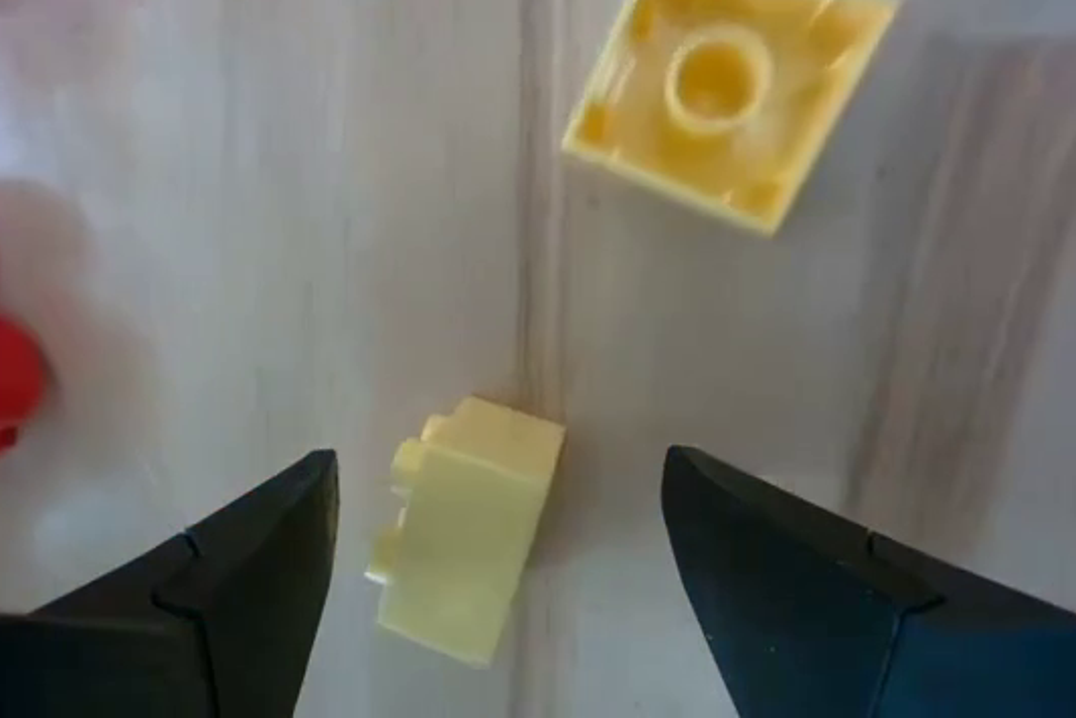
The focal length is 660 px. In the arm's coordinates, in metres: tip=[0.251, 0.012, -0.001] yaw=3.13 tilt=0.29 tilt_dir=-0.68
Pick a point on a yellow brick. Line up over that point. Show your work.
Yellow brick: at (476, 468)
Where the gripper would land: (504, 474)
Offset right in the picture ≈ -0.003 m
Offset up in the picture ≈ 0.005 m
Picture right, in the arm's axes = (cos(yaw), sin(yaw)) = (cos(3.13), sin(3.13)) = (-1.000, 0.012)
Picture up, in the arm's axes = (-sin(yaw), cos(yaw)) = (-0.012, -1.000)
Move = offset right × picture right + offset up × picture up = -0.003 × (-1.000, 0.012) + 0.005 × (-0.012, -1.000) = (0.003, -0.005) m
Goal = tip + move = (0.251, 0.012) + (0.003, -0.005) = (0.254, 0.007) m
Distance to move = √(0.003² + (-0.005)²) = 0.006 m
Lined up before moving (within 0.02 m)? 0.006 < 0.02, so yes
